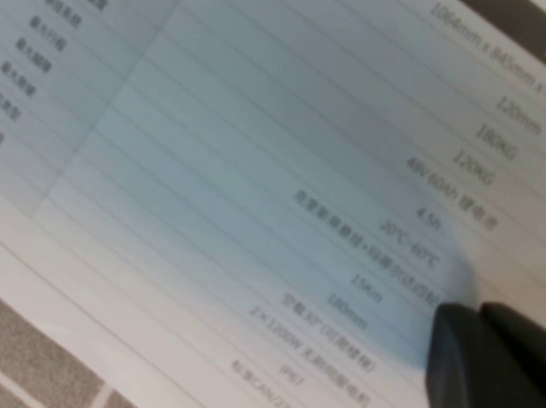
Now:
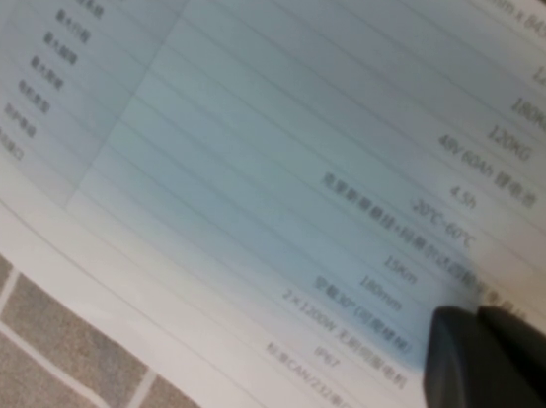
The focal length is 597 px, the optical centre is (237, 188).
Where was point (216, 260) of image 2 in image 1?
[184, 266]
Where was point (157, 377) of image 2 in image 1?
[114, 391]
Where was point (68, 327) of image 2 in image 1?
[21, 336]
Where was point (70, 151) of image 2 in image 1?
[38, 151]
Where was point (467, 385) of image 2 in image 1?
on the gripper
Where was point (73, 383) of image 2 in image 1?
[23, 395]
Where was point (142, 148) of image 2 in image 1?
[114, 151]
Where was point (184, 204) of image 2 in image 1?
[154, 209]
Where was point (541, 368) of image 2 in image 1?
on the gripper
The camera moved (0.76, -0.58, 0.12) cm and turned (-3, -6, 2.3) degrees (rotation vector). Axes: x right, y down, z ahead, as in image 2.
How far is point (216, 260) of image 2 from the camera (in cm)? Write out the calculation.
In image 1: (184, 266)
Lens distortion: small
Corrected for the turn = (184, 266) rotated by (3, 6, -2.3) degrees = (249, 235)
Disparity in x = 249 - 216 = 33 px
Pixels from centre = 249 - 237 = 12 px
Depth = (focal length · move right - pixels from centre · move ahead) / disparity = (597 · 0.76 - 12 · 0.12) / 33 = (453.72 - 1.44) / 33 = 452.28 / 33 = 13.7 cm
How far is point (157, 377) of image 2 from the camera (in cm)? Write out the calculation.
In image 1: (114, 391)
Lens distortion: small
Corrected for the turn = (114, 391) rotated by (3, 6, -2.3) degrees = (187, 357)
Disparity in x = 187 - 157 = 30 px
Pixels from centre = 187 - 237 = -50 px
Depth = (focal length · move right - pixels from centre · move ahead) / disparity = (597 · 0.76 - (-50) · 0.12) / 30 = (453.72 - (-6)) / 30 = 459.72 / 30 = 15.3 cm
